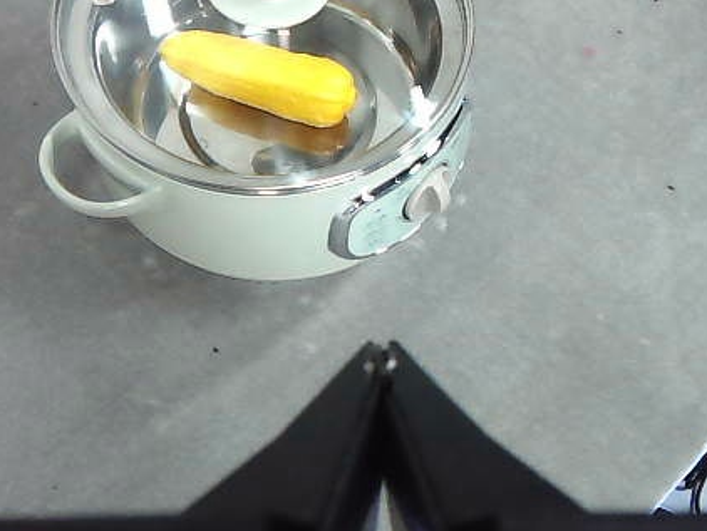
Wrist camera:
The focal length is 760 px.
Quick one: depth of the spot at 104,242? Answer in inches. About 21 in.
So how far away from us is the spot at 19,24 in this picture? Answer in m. About 0.60 m.
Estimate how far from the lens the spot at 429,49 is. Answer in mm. About 478 mm.
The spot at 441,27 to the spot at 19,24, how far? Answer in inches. About 14 in.
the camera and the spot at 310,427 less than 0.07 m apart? No.
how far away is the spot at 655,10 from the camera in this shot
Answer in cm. About 62 cm.
